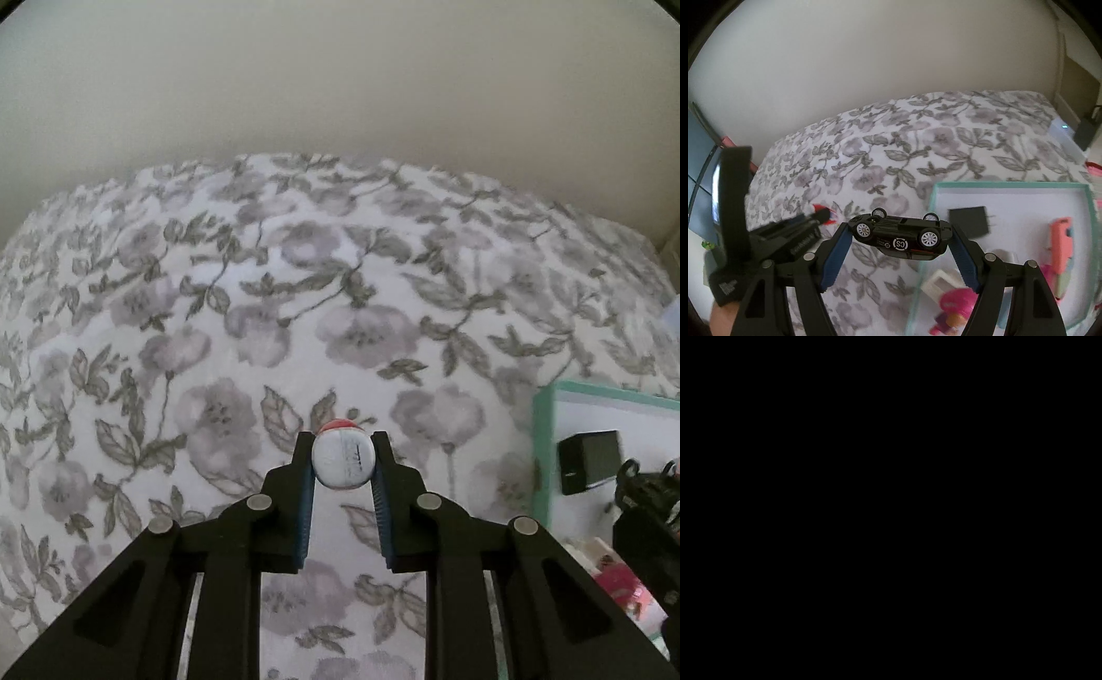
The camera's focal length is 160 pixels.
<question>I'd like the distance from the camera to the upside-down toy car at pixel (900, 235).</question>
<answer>Around 4 in.</answer>
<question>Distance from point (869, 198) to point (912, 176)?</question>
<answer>The distance is about 3 in.</answer>
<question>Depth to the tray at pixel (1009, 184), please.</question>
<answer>I'd say 7 in.</answer>
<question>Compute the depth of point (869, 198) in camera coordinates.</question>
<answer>Approximately 11 in.</answer>
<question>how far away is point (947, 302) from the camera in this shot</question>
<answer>5 in or so.</answer>
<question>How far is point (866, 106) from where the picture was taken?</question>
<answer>It's about 19 in away.</answer>
